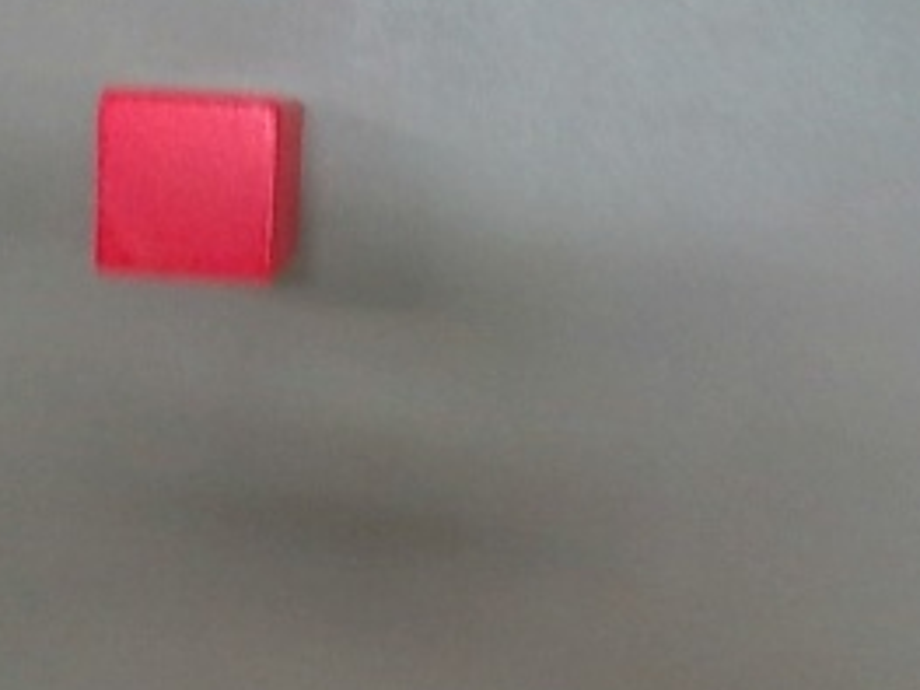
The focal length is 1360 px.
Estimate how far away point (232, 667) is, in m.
0.44
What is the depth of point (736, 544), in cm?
42.5
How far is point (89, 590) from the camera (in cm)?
43.4
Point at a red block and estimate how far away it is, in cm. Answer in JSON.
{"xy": [197, 173], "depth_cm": 36.3}
